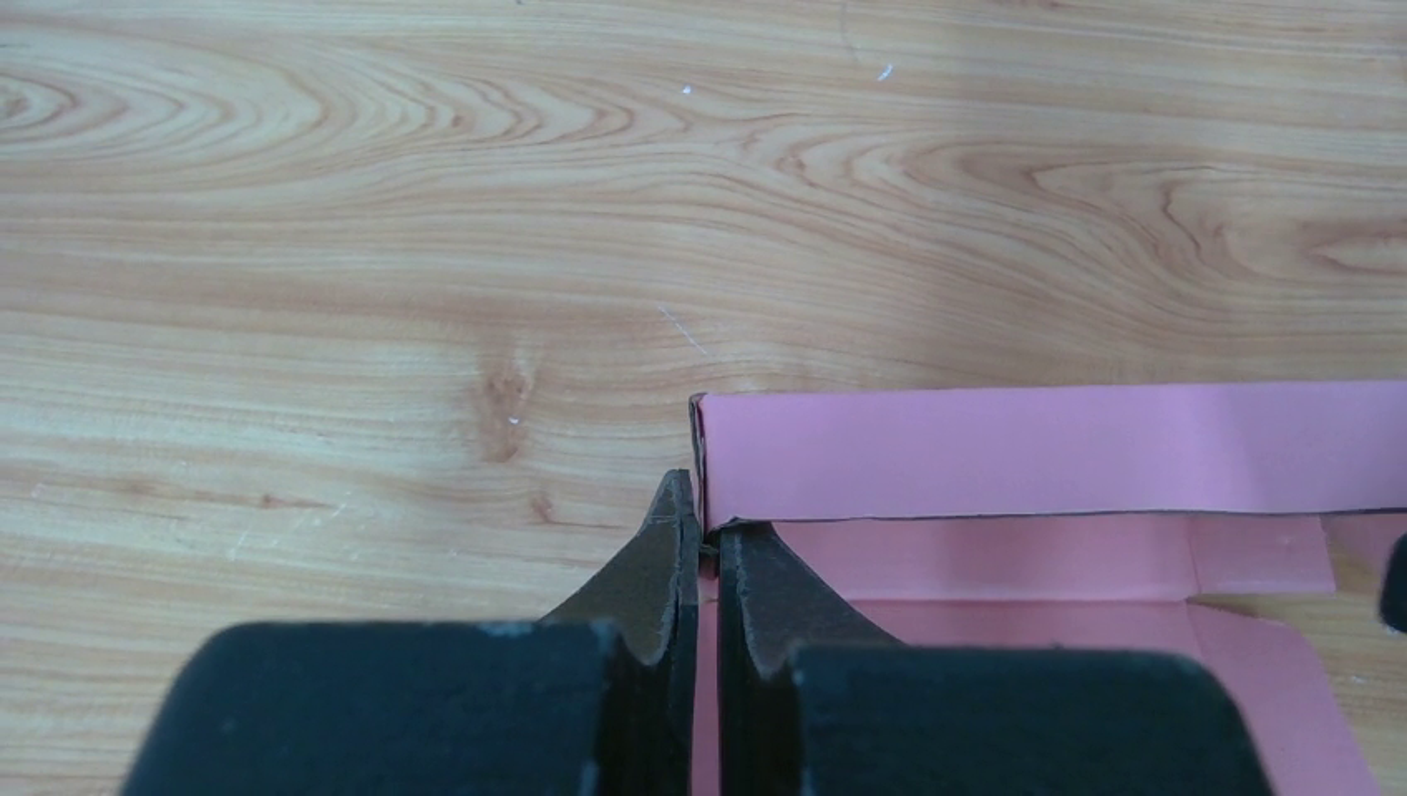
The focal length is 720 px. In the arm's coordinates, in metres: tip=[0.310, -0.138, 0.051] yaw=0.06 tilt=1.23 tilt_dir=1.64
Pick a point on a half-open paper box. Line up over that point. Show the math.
Half-open paper box: at (1135, 488)
Where the gripper would land: (709, 488)
Gap right in the picture: about 0.066 m
Gap up in the picture: about -0.009 m
Picture right, in the arm's axes = (cos(yaw), sin(yaw)) = (cos(0.06), sin(0.06)) = (0.998, 0.060)
Picture up, in the arm's axes = (-sin(yaw), cos(yaw)) = (-0.060, 0.998)
Move = gap right * picture right + gap up * picture up = 0.066 * (0.998, 0.060) + (-0.009) * (-0.060, 0.998) = (0.066, -0.005) m
Target = tip + move = (0.310, -0.138) + (0.066, -0.005) = (0.376, -0.143) m
Distance to move = sqrt(0.066^2 + (-0.005)^2) = 0.066 m
Lined up before the move (within 0.02 m)? 0.066 >= 0.02, so no
